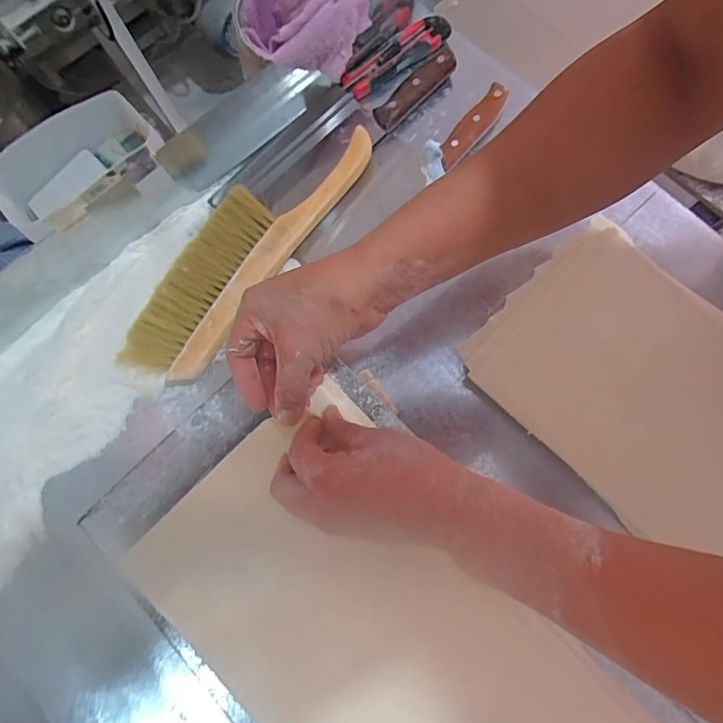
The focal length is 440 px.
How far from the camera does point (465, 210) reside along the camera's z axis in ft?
0.963

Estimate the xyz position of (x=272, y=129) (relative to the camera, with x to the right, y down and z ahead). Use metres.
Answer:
(-0.105, -0.273, 0.522)

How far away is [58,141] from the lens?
0.445m

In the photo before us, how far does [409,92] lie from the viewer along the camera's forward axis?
1.673 feet

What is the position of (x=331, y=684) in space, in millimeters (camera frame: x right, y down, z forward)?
(-23, 246, 339)

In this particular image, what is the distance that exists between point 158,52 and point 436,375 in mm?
1745

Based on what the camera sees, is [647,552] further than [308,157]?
No

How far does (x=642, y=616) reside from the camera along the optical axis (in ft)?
0.673

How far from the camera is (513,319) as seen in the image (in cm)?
45.1

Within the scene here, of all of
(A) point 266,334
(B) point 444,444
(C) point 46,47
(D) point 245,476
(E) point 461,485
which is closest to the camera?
(E) point 461,485

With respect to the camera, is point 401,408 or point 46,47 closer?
point 401,408

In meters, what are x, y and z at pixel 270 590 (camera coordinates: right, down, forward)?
(-0.074, 0.185, 0.360)

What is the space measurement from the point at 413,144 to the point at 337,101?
0.107 meters

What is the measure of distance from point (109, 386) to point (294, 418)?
0.237 metres

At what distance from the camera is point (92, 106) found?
447mm

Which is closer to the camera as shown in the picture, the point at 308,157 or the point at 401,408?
the point at 401,408

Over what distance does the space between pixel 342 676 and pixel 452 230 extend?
34.0cm

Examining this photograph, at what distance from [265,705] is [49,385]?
1.171 ft

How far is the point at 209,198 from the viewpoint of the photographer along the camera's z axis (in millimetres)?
513

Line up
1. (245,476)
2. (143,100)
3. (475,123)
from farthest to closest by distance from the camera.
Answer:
(143,100) > (475,123) > (245,476)

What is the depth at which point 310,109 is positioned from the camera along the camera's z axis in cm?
52.9

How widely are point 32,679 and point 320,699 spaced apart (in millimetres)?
286

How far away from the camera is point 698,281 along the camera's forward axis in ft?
1.594
